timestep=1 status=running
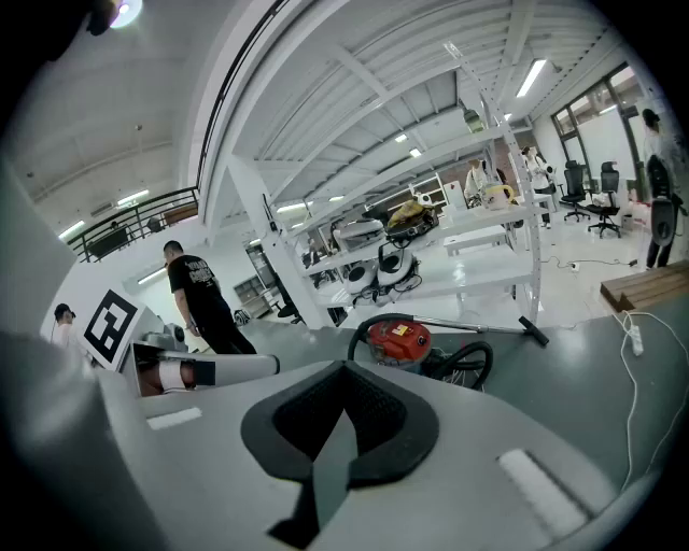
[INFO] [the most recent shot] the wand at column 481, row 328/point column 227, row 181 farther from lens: point column 227, row 181
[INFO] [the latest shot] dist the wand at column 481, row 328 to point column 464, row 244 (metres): 1.0
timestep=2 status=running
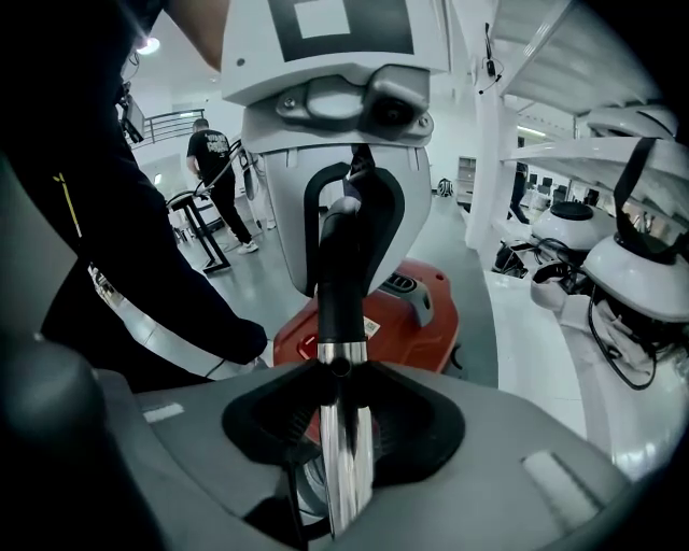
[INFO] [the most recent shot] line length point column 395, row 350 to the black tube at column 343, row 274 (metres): 0.1
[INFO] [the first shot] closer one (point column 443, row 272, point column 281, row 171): point column 443, row 272
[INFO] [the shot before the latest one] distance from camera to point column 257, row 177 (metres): 1.6
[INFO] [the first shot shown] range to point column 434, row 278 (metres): 1.1
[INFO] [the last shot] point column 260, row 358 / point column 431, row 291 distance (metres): 0.7
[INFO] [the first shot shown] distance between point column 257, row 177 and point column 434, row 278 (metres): 2.1
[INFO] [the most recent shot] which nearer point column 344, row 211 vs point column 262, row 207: point column 344, row 211
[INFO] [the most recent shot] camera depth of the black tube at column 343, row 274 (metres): 0.1
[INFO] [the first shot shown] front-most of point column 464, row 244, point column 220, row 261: point column 464, row 244
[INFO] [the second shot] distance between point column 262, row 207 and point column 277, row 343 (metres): 3.0
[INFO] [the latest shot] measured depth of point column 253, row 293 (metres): 1.1
